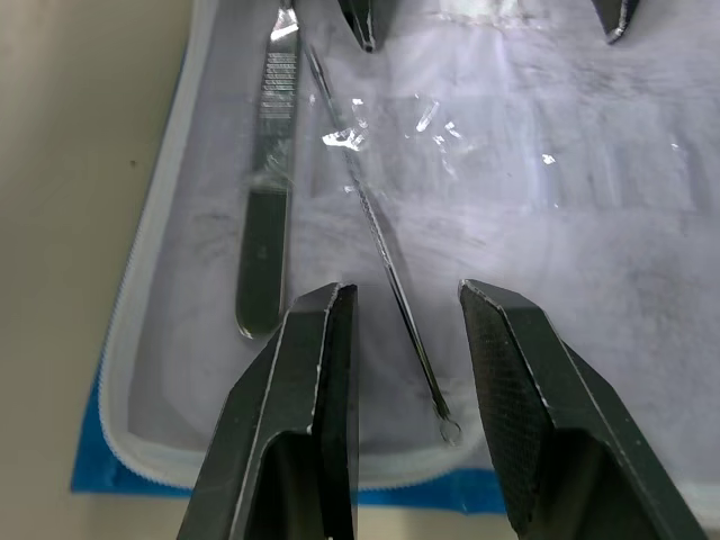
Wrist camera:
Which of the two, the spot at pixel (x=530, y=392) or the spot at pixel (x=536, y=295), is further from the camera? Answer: the spot at pixel (x=536, y=295)
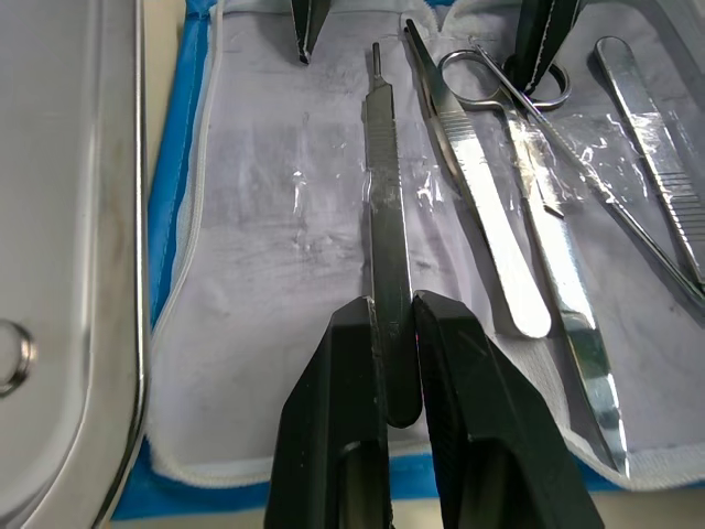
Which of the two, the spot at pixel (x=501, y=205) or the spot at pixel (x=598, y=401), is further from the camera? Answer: the spot at pixel (x=501, y=205)
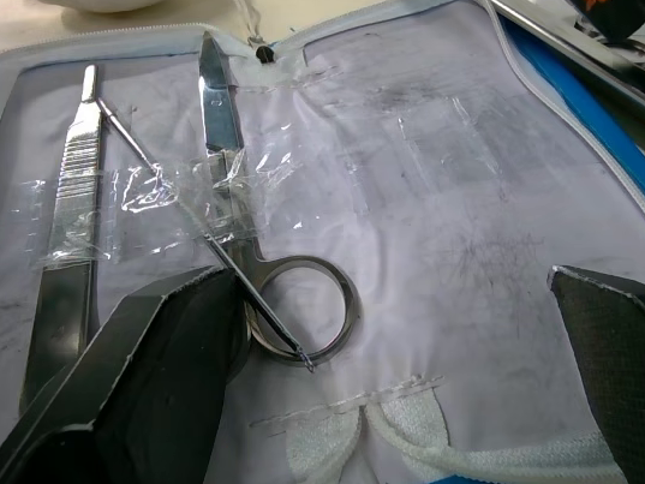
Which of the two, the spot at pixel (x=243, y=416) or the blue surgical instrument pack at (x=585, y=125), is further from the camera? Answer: the blue surgical instrument pack at (x=585, y=125)
